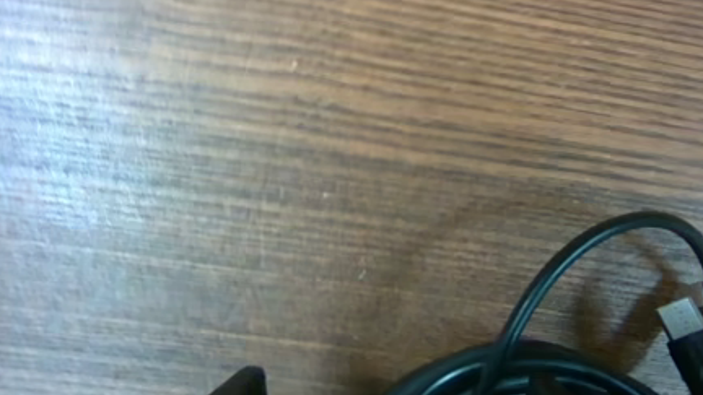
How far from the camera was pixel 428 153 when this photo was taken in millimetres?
125

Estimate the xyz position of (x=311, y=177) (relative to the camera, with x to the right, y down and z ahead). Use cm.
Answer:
(-0.9, -0.4, 12.5)

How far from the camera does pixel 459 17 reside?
0.419 feet

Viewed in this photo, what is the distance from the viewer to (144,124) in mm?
127

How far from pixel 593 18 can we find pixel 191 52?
0.10 meters

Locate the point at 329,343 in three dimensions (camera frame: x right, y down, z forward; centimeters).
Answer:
(-0.5, 3.4, 12.2)

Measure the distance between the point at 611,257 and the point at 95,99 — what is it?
0.418 feet

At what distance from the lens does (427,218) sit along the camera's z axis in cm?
12.4

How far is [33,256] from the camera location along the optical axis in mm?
125

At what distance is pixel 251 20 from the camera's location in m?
0.13

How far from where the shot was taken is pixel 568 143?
0.408 feet

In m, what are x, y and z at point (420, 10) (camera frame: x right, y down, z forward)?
(0.017, -0.045, 0.128)

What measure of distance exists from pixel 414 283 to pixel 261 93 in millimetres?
57

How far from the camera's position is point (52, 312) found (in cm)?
12.4

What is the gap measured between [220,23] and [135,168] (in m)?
0.04

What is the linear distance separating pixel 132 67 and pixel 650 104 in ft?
0.41

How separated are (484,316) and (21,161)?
0.367ft

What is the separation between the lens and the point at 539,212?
4.85 inches
